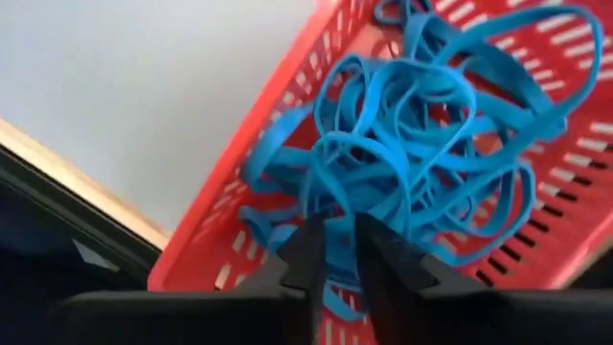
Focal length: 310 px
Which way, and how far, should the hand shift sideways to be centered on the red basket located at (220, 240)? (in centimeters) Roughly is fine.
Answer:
Left: 5 cm.
